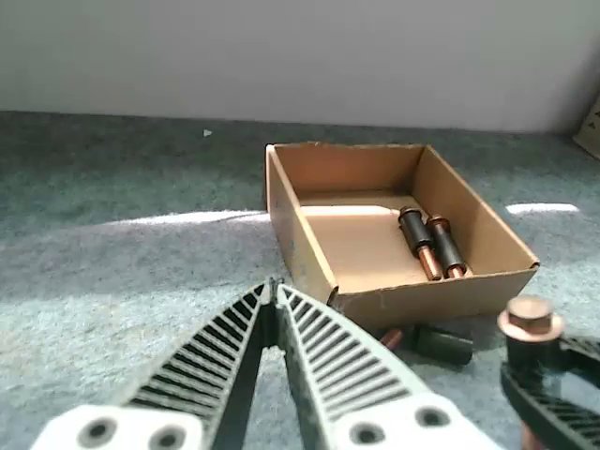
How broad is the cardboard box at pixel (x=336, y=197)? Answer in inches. about 6.7 inches
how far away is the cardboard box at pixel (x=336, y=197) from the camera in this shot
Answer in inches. about 15.1 inches
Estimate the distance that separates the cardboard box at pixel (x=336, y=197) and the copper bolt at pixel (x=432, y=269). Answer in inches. about 4.4 inches
